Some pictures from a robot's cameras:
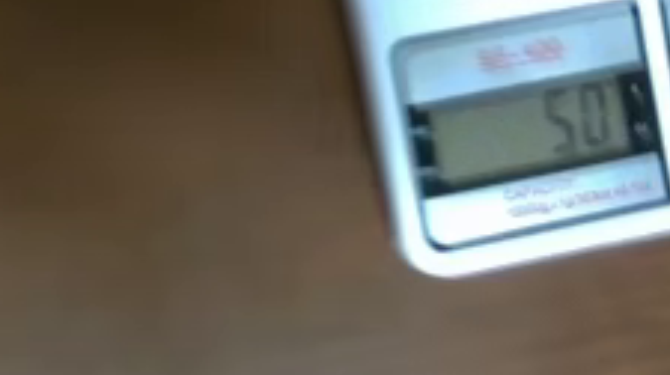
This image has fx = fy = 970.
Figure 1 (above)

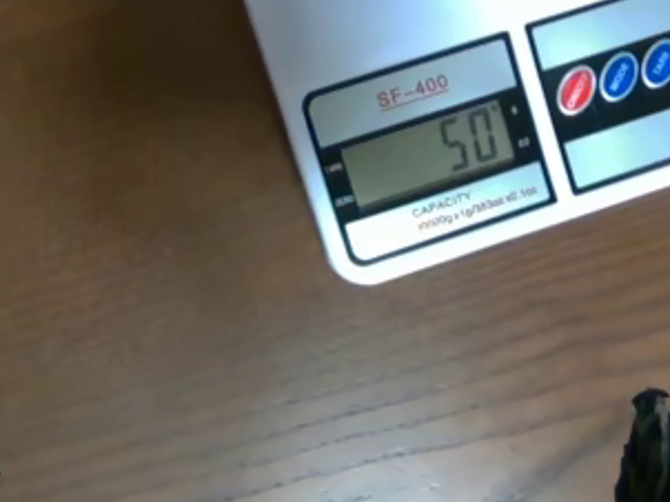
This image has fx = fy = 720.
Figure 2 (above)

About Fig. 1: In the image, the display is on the right.
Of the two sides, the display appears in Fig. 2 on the right.
